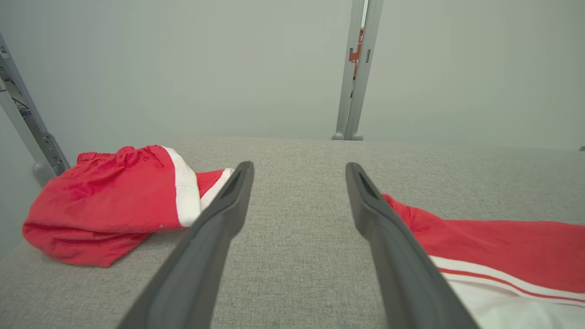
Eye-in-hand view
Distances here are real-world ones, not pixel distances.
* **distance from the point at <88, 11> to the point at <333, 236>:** 31.4 inches
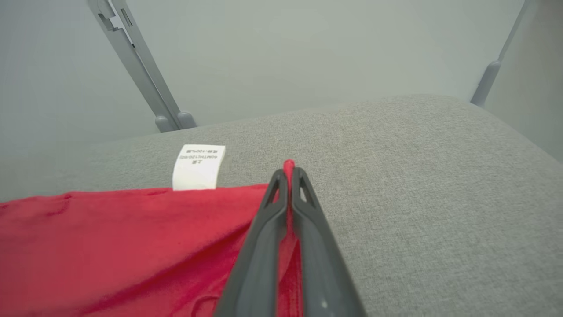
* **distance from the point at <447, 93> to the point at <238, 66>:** 25.4 inches
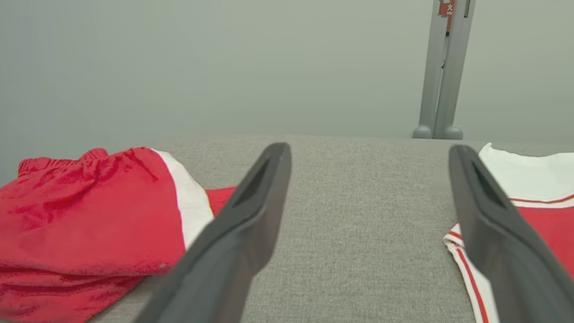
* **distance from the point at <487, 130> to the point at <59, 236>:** 29.2 inches
